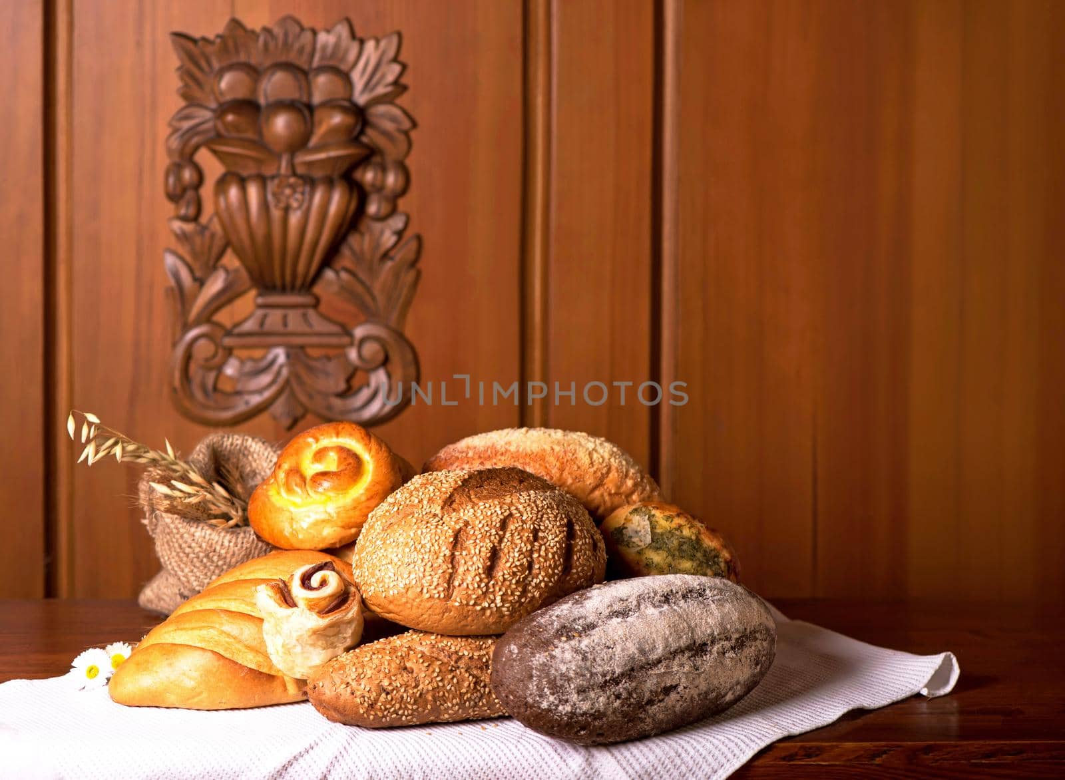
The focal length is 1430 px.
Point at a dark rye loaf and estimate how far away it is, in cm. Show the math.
Pixel: (634, 657)
Edges: (493, 685), (775, 627)
Apparent size = √((775 - 493)² + (685 - 627)²) = 288 px
True size ≈ 19.6 cm
Depth = focal length · true size / apparent size = 1430 · 19.6 / 288 = 97.3 cm
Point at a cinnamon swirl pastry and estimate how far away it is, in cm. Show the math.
Pixel: (325, 488)
Edges: (257, 531), (387, 446)
Apparent size = √((387 - 257)² + (531 - 446)²) = 155 px
True size ≈ 12.4 cm
Depth = focal length · true size / apparent size = 1430 · 12.4 / 155 = 114.4 cm
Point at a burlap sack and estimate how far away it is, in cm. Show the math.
Pixel: (197, 536)
Edges: (154, 611), (248, 436)
Apparent size = √((248 - 154)² + (611 - 436)²) = 199 px
True size ≈ 18.1 cm
Depth = focal length · true size / apparent size = 1430 · 18.1 / 199 = 130.1 cm
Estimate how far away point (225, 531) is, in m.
1.271
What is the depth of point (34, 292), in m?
1.905
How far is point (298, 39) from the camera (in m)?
1.871
